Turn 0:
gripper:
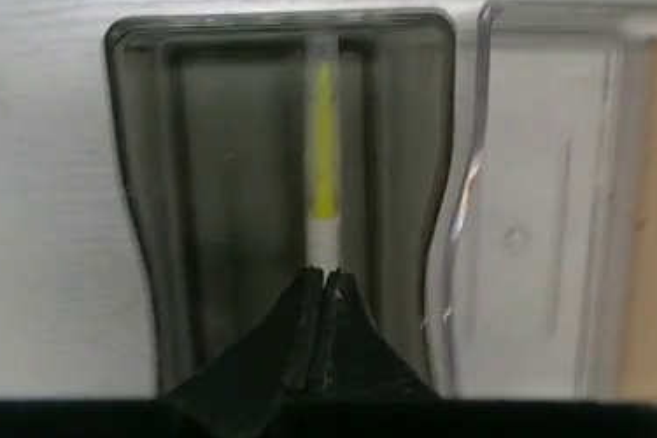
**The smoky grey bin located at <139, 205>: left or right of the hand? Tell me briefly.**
Left!

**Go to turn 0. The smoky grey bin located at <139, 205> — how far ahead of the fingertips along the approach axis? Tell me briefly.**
Roughly 6.0 cm ahead of the tips.

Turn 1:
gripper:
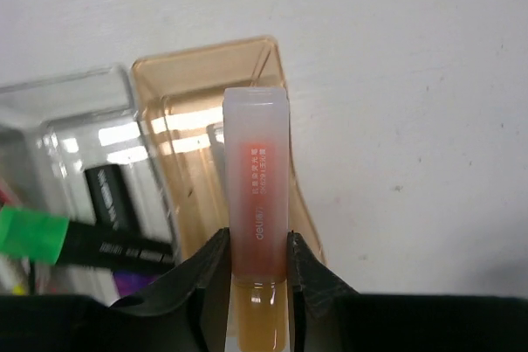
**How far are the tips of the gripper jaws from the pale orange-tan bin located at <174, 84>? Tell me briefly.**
Estimated at 13.8 cm.

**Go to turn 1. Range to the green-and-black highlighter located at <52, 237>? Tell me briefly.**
18.9 cm, roughly.

